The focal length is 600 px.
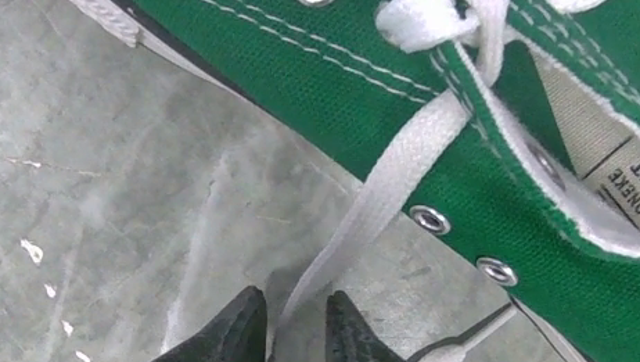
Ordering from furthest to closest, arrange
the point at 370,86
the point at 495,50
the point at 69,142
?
the point at 69,142, the point at 370,86, the point at 495,50

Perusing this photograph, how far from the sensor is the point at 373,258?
0.158m

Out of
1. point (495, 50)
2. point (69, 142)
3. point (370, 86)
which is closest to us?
point (495, 50)

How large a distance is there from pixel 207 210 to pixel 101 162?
0.092ft

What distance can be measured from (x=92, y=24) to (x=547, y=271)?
0.381ft

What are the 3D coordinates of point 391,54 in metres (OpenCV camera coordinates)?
(0.013, -0.022, 0.107)

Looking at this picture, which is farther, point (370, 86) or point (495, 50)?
point (370, 86)

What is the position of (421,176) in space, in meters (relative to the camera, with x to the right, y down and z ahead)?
(0.018, -0.001, 0.106)

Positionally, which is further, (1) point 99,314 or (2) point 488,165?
(1) point 99,314

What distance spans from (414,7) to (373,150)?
33 millimetres

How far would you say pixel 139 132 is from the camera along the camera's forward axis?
14.9cm

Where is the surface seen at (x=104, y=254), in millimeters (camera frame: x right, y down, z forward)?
(-55, 19, 151)

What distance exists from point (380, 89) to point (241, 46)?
0.027 metres

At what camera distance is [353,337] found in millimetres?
108

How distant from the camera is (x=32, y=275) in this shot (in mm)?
150

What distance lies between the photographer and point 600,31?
11.2 cm

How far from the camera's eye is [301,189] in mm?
154

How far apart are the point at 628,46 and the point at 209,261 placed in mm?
106

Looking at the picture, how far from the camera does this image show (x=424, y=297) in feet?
0.527

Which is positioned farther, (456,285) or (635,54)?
(456,285)

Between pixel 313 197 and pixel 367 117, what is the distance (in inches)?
1.81

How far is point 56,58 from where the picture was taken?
145 millimetres

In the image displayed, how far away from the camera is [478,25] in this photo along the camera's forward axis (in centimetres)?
8.8
